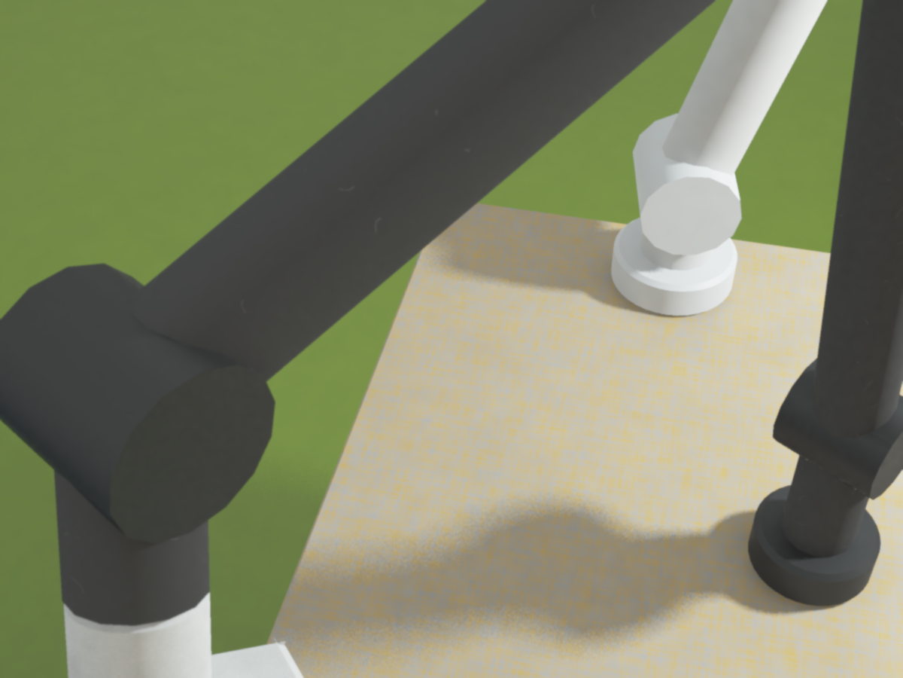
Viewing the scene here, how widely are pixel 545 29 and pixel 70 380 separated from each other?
18.6cm

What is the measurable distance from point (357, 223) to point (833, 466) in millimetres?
490

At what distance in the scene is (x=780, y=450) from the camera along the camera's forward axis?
3.254ft

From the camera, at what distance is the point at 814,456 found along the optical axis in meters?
0.813

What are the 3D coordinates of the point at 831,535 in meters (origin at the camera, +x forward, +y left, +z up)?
(0.860, -0.252, -0.130)

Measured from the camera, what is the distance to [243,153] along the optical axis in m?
2.479

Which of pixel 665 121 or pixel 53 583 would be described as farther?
pixel 53 583

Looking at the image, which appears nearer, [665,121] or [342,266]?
[342,266]

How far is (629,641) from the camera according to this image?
2.849 ft

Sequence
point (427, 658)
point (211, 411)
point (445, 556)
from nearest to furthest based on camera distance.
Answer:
point (211, 411) < point (427, 658) < point (445, 556)

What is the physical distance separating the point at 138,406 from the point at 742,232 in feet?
6.638

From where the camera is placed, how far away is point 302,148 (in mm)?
2489

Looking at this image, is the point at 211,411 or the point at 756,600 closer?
the point at 211,411

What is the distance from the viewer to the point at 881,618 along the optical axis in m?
0.881

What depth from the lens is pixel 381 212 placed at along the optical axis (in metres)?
0.412

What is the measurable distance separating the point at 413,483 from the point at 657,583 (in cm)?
19.4

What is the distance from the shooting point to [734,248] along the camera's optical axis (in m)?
1.114

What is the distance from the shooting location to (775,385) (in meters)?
1.042

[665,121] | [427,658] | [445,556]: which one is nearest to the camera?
[427,658]

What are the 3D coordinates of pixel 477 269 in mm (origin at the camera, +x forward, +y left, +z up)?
(1146, -23, 62)

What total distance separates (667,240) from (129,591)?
0.709 m

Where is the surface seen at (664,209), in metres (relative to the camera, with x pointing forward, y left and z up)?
(1.031, -0.169, 0.103)

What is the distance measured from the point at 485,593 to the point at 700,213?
0.354 metres
